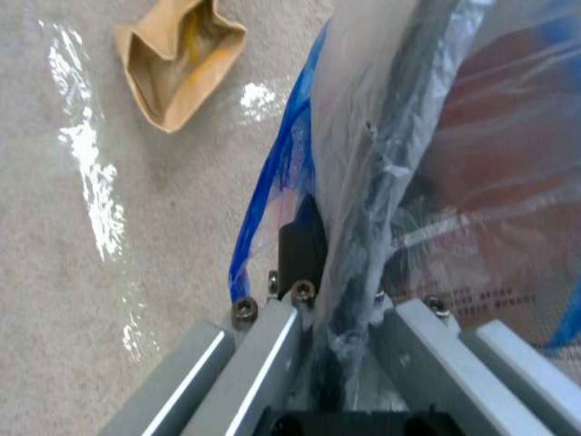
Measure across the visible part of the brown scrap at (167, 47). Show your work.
Physical size ≈ 13.1 cm
Opposite edges: (138, 21), (214, 90)
Size in the image = √((214 − 138)² + (90 − 21)²) = 103 px
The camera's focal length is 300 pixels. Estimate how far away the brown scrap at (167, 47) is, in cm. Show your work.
Distance from the camera = focal length × physical size / size in the image = 300 × 13.1 / 103 = 38.2 cm
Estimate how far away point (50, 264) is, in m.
0.372
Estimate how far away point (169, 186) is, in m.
0.415
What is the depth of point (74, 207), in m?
0.377
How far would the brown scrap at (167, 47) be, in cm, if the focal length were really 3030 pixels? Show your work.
Distance from the camera = focal length × physical size / size in the image = 3030 × 13.1 / 103 = 385.4 cm
